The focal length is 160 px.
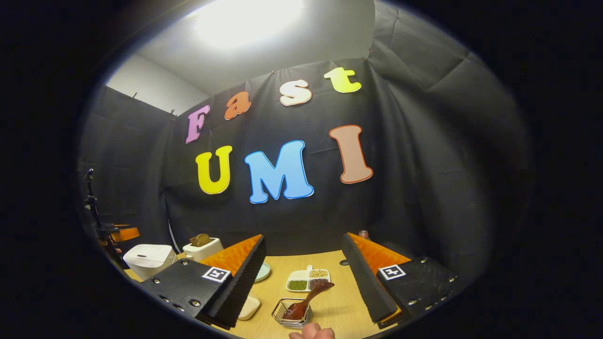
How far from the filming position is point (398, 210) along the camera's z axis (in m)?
0.590

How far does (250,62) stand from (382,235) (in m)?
2.311

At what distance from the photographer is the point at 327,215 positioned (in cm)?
66.7

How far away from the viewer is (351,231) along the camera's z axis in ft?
2.121

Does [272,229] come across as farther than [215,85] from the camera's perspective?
No

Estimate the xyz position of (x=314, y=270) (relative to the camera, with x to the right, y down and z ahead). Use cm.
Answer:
(4.8, 44.0, 48.3)

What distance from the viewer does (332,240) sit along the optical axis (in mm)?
656

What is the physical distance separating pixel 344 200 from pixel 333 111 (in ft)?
1.670

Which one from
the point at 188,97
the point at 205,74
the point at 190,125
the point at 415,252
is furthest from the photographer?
the point at 188,97

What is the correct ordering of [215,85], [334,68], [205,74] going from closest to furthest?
[334,68], [205,74], [215,85]

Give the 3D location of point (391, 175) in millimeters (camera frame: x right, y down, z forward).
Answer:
(411, 16, 614)

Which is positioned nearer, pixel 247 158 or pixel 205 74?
pixel 247 158

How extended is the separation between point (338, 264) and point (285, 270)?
229mm

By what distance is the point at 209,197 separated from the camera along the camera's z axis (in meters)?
0.793

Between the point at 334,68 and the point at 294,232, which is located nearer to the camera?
the point at 294,232

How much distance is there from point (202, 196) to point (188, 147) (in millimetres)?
450

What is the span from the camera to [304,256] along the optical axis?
0.652m

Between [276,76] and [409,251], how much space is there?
1.482 meters

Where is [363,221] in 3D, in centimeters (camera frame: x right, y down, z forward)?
(29.2, 26.5, 64.2)

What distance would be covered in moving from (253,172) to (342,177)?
1.445 feet

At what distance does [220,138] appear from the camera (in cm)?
84.2

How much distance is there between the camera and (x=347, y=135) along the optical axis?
67.7 centimetres

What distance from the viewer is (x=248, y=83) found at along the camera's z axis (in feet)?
2.937
